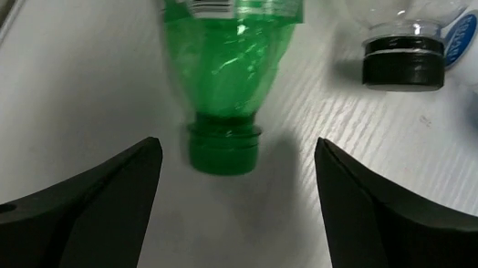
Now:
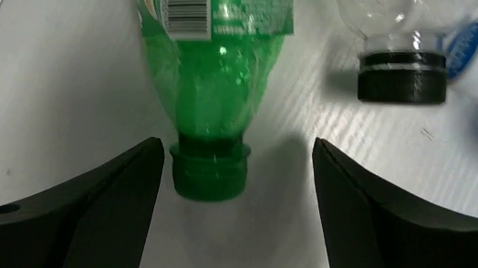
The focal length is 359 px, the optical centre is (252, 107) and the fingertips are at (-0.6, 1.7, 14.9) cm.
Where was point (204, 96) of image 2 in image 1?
[222, 75]
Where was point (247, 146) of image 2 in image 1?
[258, 127]
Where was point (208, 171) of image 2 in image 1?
[223, 146]
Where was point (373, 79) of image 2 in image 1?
[377, 63]
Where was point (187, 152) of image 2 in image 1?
[204, 127]
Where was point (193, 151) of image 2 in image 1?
[210, 126]
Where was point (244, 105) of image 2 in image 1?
[259, 84]
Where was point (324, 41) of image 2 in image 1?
[330, 33]
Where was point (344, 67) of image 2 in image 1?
[348, 57]
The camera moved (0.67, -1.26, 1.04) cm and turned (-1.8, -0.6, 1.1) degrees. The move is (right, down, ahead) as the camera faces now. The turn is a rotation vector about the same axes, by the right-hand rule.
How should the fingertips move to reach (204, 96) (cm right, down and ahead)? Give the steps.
Match in image 1: (222, 75)
Lens distortion: small
Without the rotation = (222, 75) rotated by (1.8, 0.6, -1.1) degrees = (225, 64)
Disparity in y = 64 − 96 = -32 px
Pixels from centre = 64 − 107 = -43 px
Depth = (focal length × move down − pixels from centre × move ahead) / disparity = (359 × (-1.26) − (-43) × 1.04) / (-32) = (-452.34 − (-44.72)) / (-32) = -407.62 / (-32) = 12.7 cm
Right of the camera = (x − centre x) × depth / focal length = (204 − 252) × 12.7 / 359 = -1.7 cm
Down from the camera = (y − centre y) × depth / focal length = (96 − 107) × 12.7 / 359 = -0.4 cm
Offset = (right, down, depth) − fingertips = (-1.7, -0.4, 12.7) − (-0.6, 1.7, 14.9) = (-1.1, -2.1, -2.2) cm
Between the fingers? no
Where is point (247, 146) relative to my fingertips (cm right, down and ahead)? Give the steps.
Match in image 1: (258, 127)
Lens distortion: small
Without the rotation = (258, 127) rotated by (1.8, 0.6, -1.1) degrees = (262, 116)
Disparity in y = 116 − 146 = -30 px
Pixels from centre = 116 − 107 = 9 px
Depth = (focal length × move down − pixels from centre × move ahead) / disparity = (359 × (-1.26) − 9 × 1.04) / (-30) = (-452.34 − 9.36) / (-30) = -461.7 / (-30) = 15.4 cm
Right of the camera = (x − centre x) × depth / focal length = (247 − 252) × 15.4 / 359 = -0.2 cm
Down from the camera = (y − centre y) × depth / focal length = (146 − 107) × 15.4 / 359 = 1.7 cm
Offset = (right, down, depth) − fingertips = (-0.2, 1.7, 15.4) − (-0.6, 1.7, 14.9) = (0.4, 0.0, 0.5) cm
Between the fingers? yes
